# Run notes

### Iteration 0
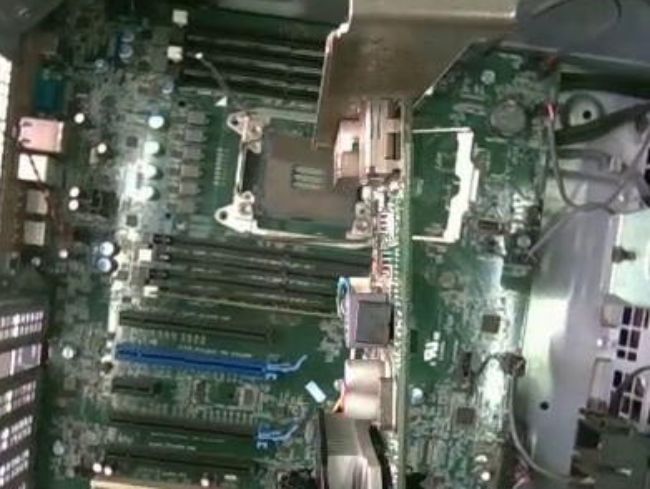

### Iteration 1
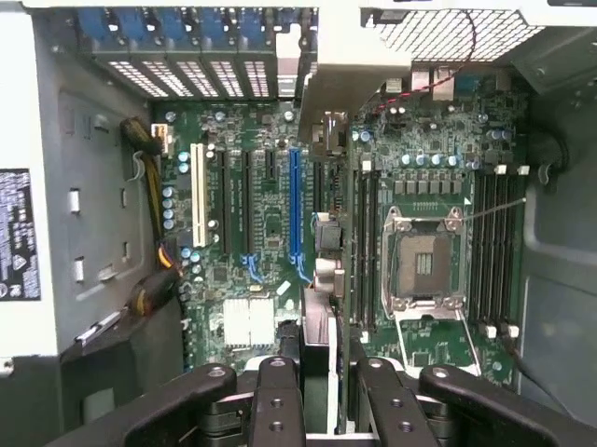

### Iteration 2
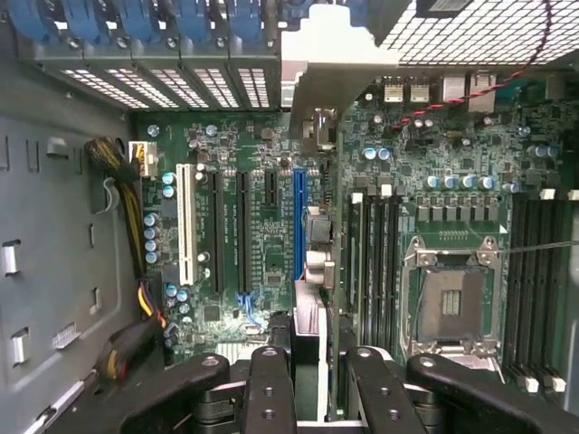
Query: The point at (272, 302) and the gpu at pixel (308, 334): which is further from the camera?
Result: The point at (272, 302)
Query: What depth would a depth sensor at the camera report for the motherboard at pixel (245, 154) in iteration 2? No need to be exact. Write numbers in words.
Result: Twenty-six centimetres
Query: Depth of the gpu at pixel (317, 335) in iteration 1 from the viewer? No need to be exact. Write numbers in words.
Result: Twelve centimetres
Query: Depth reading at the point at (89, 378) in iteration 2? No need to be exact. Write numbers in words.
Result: Twenty centimetres
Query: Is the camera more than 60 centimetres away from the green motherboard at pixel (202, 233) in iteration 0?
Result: No
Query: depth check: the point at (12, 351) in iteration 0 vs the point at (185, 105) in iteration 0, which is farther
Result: The point at (185, 105) in iteration 0
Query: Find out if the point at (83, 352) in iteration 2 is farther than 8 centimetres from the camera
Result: Yes
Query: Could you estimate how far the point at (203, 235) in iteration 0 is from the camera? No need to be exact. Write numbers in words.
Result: Thirty-nine centimetres
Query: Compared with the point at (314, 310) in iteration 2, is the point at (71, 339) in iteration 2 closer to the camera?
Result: No
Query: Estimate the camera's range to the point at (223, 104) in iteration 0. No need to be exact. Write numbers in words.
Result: Forty centimetres
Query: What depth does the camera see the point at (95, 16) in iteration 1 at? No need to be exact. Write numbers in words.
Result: Nineteen centimetres
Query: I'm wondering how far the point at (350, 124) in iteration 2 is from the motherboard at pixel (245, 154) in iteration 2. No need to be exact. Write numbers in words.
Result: Eight centimetres
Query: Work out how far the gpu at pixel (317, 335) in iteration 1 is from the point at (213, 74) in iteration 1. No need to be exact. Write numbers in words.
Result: Nineteen centimetres
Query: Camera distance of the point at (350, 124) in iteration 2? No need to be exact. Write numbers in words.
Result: Twenty-six centimetres
